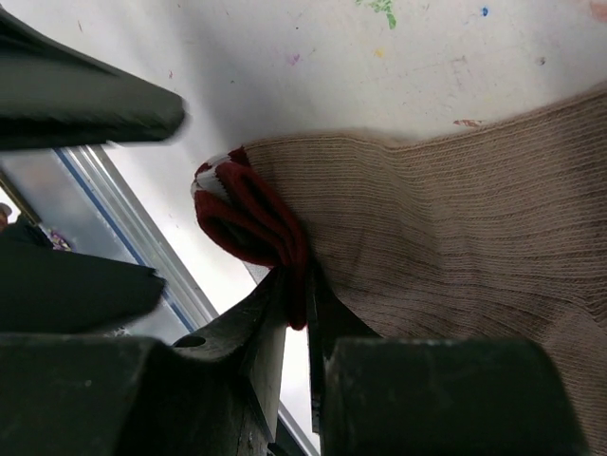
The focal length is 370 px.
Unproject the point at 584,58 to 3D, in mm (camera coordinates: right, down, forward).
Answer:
(45, -28, 61)

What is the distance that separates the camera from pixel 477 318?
10.4 cm

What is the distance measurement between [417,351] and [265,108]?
0.329ft

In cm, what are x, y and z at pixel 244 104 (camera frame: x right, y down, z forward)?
(-2.2, -4.0, 12.3)

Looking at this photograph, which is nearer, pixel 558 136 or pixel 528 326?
pixel 558 136

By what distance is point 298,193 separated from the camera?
0.124 metres

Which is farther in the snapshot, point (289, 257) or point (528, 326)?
point (289, 257)

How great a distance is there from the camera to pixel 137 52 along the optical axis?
14.7 cm

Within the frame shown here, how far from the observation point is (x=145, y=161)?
20.3 cm

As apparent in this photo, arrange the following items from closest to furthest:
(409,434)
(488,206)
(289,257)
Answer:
(409,434) → (488,206) → (289,257)

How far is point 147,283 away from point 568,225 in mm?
107

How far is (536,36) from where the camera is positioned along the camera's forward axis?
64 millimetres

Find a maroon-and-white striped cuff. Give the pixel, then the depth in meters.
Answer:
(242,204), 0.129 meters

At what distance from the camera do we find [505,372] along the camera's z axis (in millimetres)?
32

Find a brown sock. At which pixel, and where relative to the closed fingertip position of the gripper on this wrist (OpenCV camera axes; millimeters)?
(455,218), offset (40, -20, -59)

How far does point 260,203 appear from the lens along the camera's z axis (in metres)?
0.129

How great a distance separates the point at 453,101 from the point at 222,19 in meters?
0.072

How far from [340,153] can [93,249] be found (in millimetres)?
435

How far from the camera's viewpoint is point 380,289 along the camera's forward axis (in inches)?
4.78
